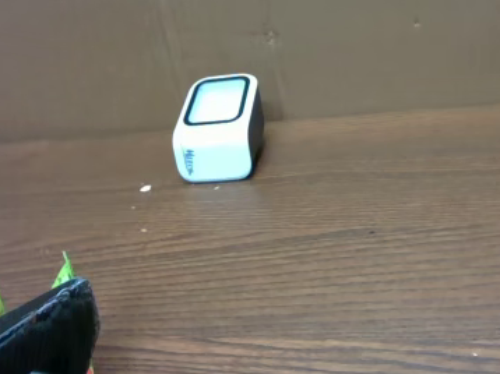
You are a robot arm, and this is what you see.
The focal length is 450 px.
<question>distance left right from fingers to the white barcode scanner @ x=219, y=130 (mm)? Answer in a sentence.</question>
<answer>The lateral shift required before the jaws line up with the white barcode scanner @ x=219, y=130 is 105 millimeters to the left.</answer>
<question>What's the remaining forward stroke to the white barcode scanner @ x=219, y=130 (mm)? Answer in a sentence.</question>
<answer>The white barcode scanner @ x=219, y=130 lies ahead of the gripper tips, along the gripper axis, by 387 millimeters.</answer>
